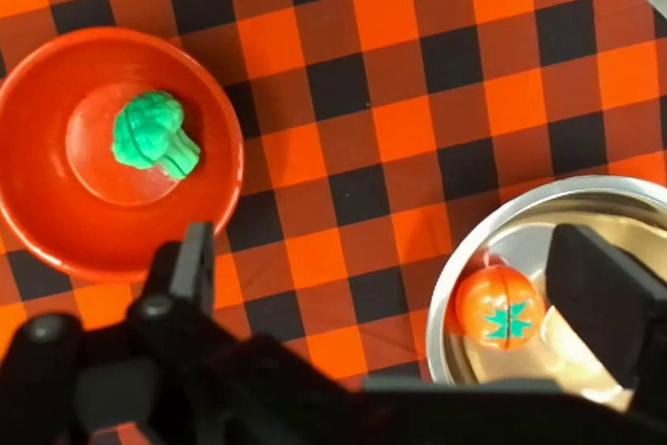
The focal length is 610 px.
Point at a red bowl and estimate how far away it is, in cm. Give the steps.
Position in the image: (19, 191)
Opposite edges: (2, 216), (219, 85)
Apparent span = sqrt((219 - 2)^2 + (216 - 85)^2) = 253 px
Actual span ≈ 16.8 cm
Depth = focal length * actual span / apparent span = 610 * 16.8 / 253 = 40.5 cm
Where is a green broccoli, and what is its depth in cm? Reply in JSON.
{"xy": [154, 133], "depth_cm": 39.7}
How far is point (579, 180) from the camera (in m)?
0.371
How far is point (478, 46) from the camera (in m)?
0.429
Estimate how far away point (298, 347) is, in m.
0.473
